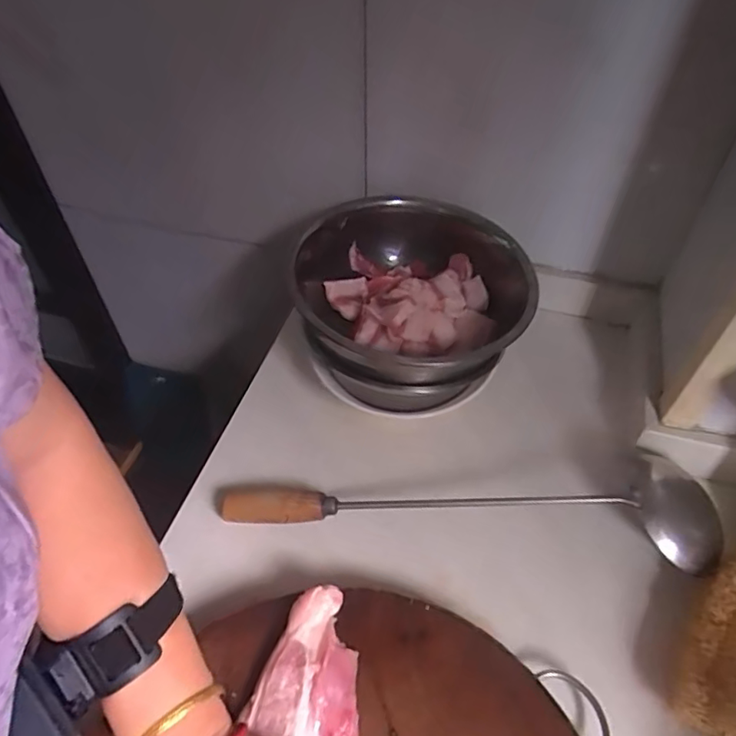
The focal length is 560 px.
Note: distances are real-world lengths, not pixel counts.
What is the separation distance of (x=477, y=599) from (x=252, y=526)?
0.198 metres

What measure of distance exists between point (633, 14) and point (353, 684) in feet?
2.374

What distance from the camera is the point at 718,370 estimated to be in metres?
0.454

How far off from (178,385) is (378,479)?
49.8 centimetres

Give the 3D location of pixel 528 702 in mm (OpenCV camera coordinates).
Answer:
(107, 223, 376)

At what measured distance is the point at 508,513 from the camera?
466 mm

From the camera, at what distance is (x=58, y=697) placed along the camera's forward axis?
0.979ft

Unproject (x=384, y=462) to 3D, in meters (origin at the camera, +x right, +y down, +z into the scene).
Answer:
(0.016, 0.092, 0.548)

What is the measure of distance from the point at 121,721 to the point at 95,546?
94 millimetres

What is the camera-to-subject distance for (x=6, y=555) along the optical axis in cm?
20.9

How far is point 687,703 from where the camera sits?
37.7 centimetres

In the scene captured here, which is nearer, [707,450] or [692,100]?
[707,450]

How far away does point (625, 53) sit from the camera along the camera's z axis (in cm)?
70.7

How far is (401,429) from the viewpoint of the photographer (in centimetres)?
57.2

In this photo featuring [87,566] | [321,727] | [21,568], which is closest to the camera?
[21,568]

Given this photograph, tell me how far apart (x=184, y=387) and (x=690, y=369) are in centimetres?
72.1

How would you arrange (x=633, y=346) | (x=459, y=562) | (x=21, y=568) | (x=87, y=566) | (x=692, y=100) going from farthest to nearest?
(x=692, y=100), (x=633, y=346), (x=459, y=562), (x=87, y=566), (x=21, y=568)

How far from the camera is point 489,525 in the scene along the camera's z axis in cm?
46.8

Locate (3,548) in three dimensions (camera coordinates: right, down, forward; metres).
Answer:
(-0.133, 0.066, 0.207)

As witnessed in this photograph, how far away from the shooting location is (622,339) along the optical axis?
2.223ft

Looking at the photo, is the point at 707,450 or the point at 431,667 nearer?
the point at 431,667

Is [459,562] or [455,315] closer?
[459,562]

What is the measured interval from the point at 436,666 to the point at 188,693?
16.7 centimetres
